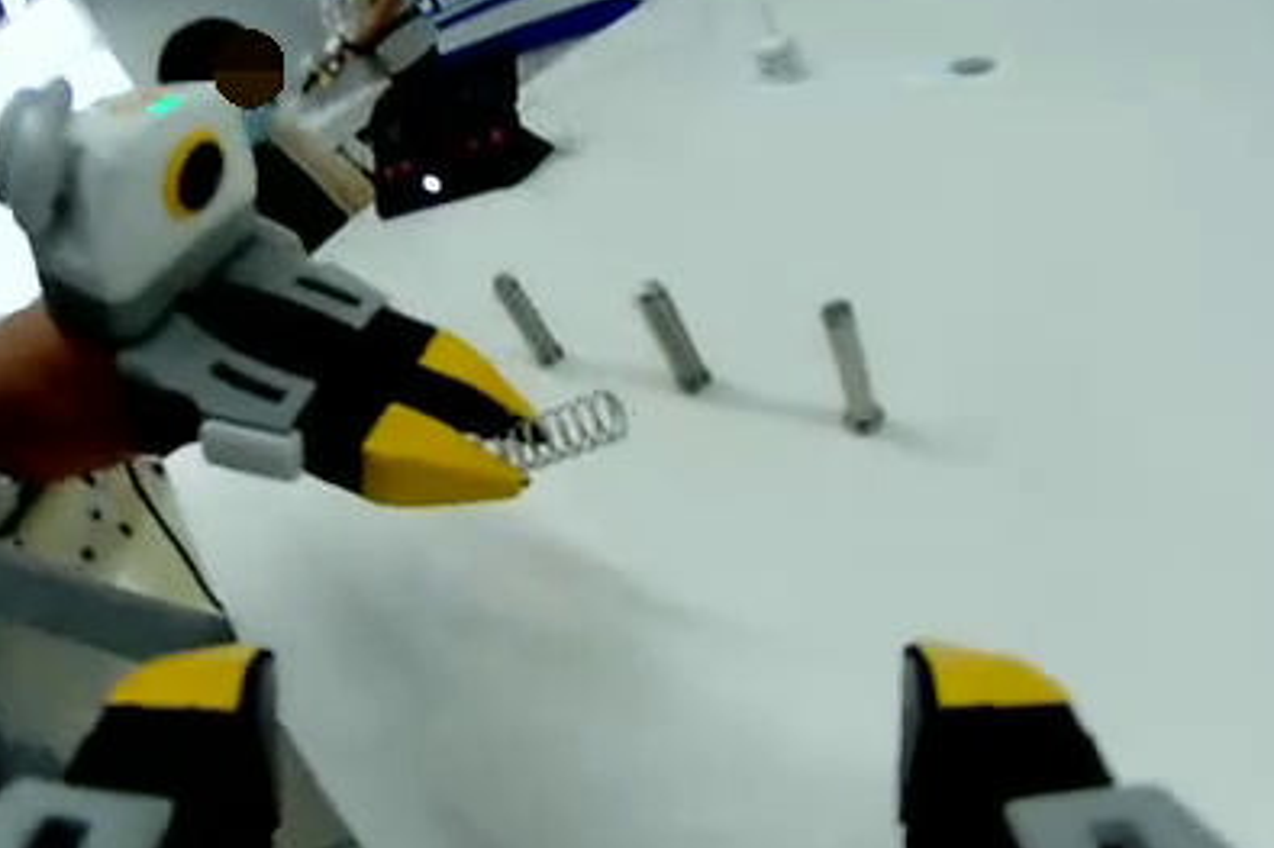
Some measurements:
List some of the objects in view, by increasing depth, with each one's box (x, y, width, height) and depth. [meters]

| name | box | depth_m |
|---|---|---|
| metal bolt | [822, 300, 65, 135] | 0.239 |
| metal bolt | [639, 281, 74, 112] | 0.280 |

